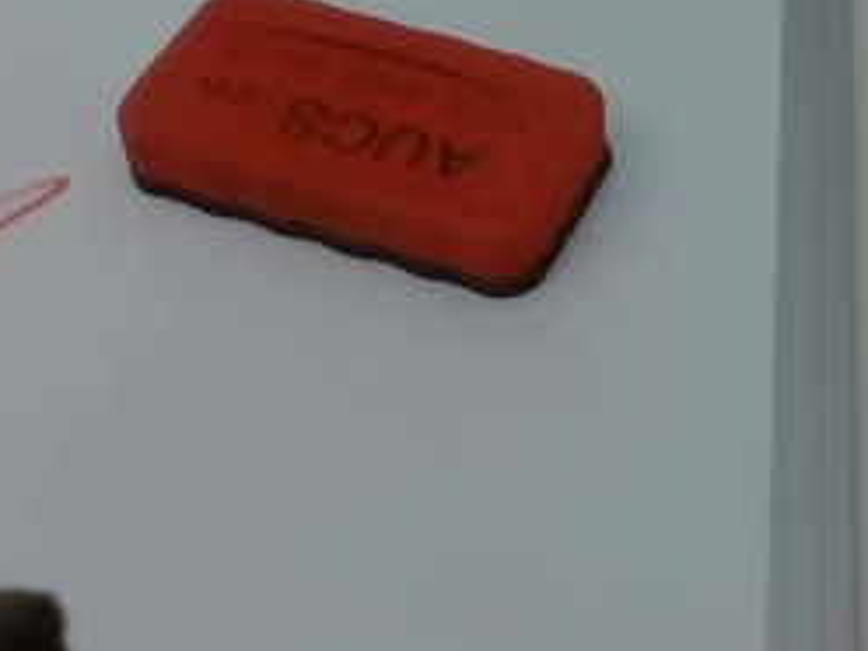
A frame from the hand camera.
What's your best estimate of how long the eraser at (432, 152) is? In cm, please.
It comes to about 10.2 cm.
